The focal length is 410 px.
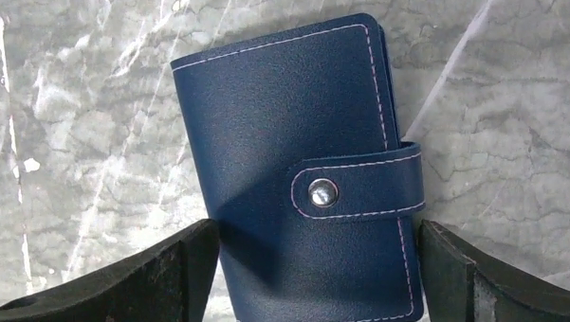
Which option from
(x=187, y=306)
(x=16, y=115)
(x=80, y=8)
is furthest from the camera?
(x=16, y=115)

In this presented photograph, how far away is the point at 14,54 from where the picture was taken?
7.57 inches

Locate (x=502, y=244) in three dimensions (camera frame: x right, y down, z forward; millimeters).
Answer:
(78, 30, 138)

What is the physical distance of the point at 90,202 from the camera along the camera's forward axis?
0.645ft

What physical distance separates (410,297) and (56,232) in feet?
0.552

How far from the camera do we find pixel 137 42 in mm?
171

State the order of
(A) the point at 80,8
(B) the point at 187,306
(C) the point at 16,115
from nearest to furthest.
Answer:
1. (B) the point at 187,306
2. (A) the point at 80,8
3. (C) the point at 16,115

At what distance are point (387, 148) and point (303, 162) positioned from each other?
28mm

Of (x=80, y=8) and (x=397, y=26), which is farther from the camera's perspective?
(x=80, y=8)

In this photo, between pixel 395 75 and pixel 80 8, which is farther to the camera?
pixel 80 8

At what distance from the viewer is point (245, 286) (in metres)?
0.153

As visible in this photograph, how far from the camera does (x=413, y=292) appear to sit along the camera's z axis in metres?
0.133

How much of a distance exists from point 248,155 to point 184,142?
4.2 cm

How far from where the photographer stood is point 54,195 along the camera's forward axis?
7.99 inches

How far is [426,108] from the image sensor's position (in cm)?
13.8

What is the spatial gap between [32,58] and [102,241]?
0.277 feet

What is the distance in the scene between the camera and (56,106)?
0.627ft

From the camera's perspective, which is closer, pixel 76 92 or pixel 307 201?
pixel 307 201

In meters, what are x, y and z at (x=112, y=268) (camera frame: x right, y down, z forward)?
(-0.042, 0.027, 0.106)

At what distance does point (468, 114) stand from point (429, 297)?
62mm

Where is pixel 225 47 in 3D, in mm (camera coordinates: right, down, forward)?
(-19, -37, 140)

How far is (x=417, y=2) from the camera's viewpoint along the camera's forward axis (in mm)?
132

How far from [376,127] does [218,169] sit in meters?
0.058
